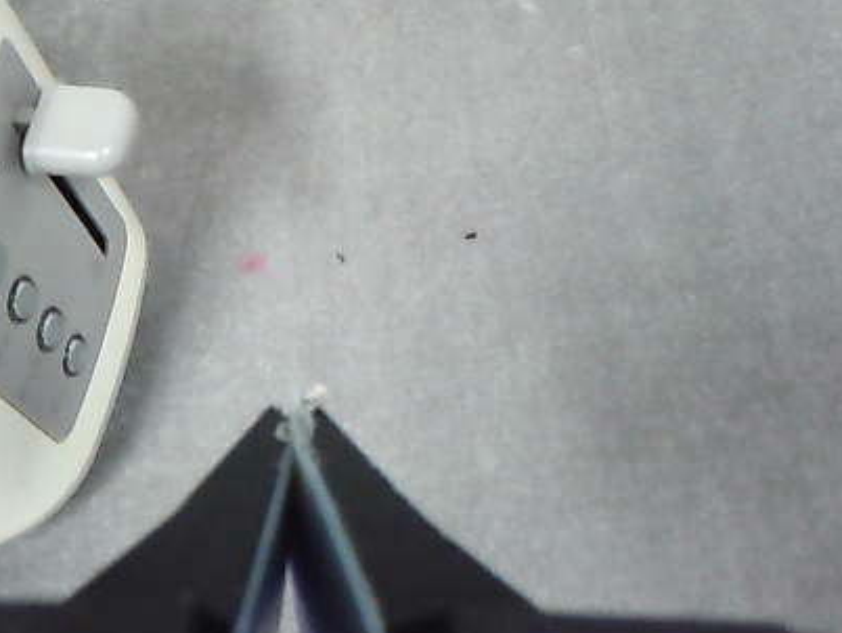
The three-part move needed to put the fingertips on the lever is 63 mm to the left, 7 mm up and 138 mm forward.
